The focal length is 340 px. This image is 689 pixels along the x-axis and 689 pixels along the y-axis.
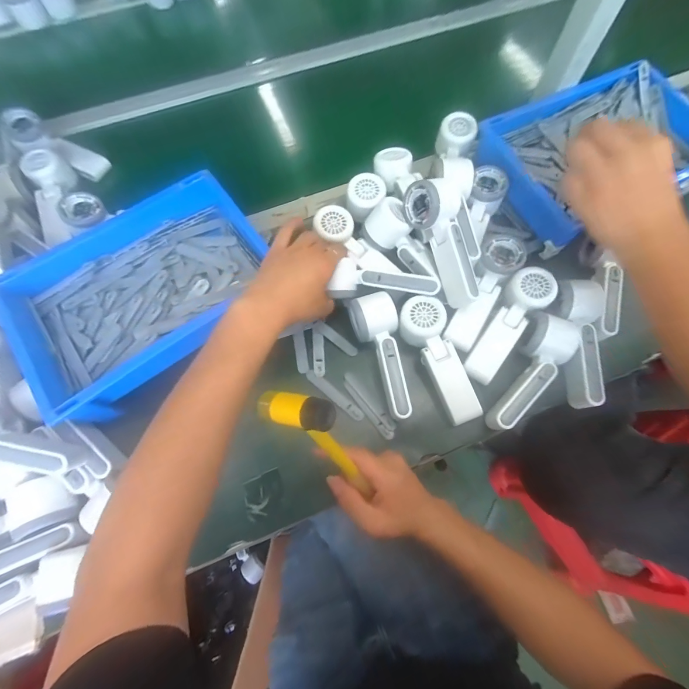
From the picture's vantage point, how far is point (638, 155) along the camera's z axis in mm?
313

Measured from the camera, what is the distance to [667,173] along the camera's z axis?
0.315 meters

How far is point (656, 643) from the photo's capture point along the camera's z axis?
102.7cm

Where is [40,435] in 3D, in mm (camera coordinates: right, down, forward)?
(-350, 105, 395)

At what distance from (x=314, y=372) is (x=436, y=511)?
0.218 meters

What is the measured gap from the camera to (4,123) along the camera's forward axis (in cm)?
54.9

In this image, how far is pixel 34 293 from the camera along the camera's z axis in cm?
43.2

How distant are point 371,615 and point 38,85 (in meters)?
1.252

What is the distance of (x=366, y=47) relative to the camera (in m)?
0.709

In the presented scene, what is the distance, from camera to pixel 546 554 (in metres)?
0.983

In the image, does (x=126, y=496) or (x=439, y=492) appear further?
(x=439, y=492)

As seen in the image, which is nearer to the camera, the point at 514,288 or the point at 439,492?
the point at 514,288

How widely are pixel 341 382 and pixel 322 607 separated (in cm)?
31.5

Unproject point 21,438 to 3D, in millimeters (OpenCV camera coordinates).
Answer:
(-356, 104, 379)

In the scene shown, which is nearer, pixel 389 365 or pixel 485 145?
pixel 389 365

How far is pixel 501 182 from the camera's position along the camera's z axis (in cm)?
48.7

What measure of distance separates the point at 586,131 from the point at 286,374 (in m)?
0.418

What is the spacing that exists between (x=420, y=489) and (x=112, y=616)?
0.913 feet

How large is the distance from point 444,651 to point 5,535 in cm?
50.6

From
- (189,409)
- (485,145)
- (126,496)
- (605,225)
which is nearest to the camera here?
(126,496)

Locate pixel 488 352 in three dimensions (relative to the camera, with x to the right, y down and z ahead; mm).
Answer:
(186, 10, 436)

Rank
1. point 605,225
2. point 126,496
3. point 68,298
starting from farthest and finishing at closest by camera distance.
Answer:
1. point 68,298
2. point 605,225
3. point 126,496

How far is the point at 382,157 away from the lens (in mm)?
503
